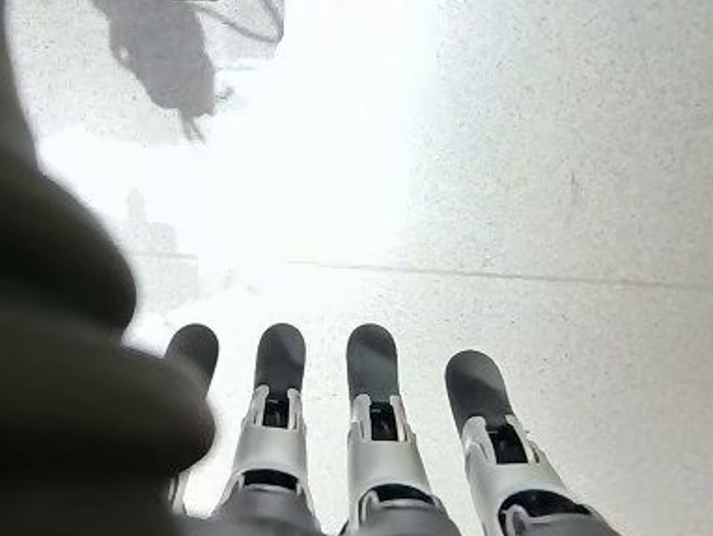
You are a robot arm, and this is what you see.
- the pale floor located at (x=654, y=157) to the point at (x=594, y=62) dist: 112 millimeters
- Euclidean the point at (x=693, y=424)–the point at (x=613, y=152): 341 millimeters
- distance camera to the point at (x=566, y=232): 611 millimeters
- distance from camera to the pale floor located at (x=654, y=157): 605 millimeters
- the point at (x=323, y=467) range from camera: 633 millimeters
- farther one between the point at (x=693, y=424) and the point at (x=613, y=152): the point at (x=693, y=424)
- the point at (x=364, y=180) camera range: 566 millimeters
